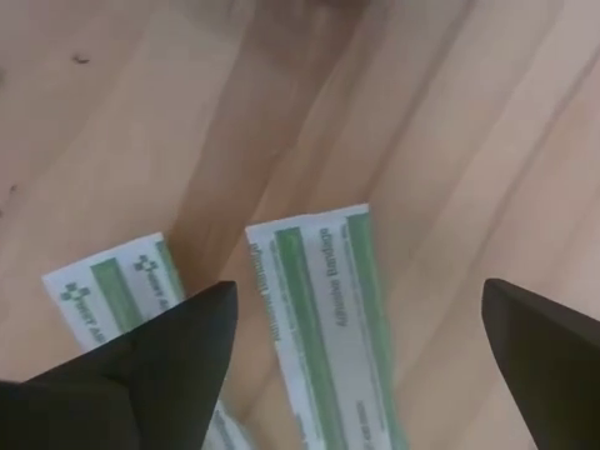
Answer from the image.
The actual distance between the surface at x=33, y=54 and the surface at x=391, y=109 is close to 9.2 centimeters.
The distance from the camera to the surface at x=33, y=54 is 10.5 centimeters.
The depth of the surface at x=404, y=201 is 11.4 centimeters.
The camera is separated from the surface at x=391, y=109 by 10.9 centimeters.
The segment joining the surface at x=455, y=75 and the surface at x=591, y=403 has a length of 8.3 centimeters.
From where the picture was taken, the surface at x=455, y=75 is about 10.8 centimeters away.
